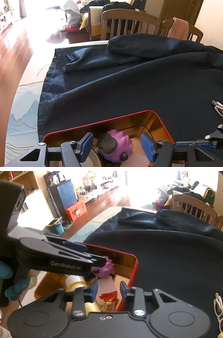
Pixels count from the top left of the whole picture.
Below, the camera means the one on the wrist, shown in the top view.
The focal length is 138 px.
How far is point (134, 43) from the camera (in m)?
0.415
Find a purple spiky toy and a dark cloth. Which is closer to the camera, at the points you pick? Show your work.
Purple spiky toy: pixel (118, 148), depth ≈ 18.1 cm
Dark cloth: pixel (155, 83), depth ≈ 34.2 cm
Depths: 18.1 < 34.2
Closer to the camera: purple spiky toy
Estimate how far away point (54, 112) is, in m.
0.249
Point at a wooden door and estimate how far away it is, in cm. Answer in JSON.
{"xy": [182, 1], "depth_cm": 166.9}
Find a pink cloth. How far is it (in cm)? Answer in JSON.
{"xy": [181, 26], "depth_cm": 88.4}
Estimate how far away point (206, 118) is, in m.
0.305
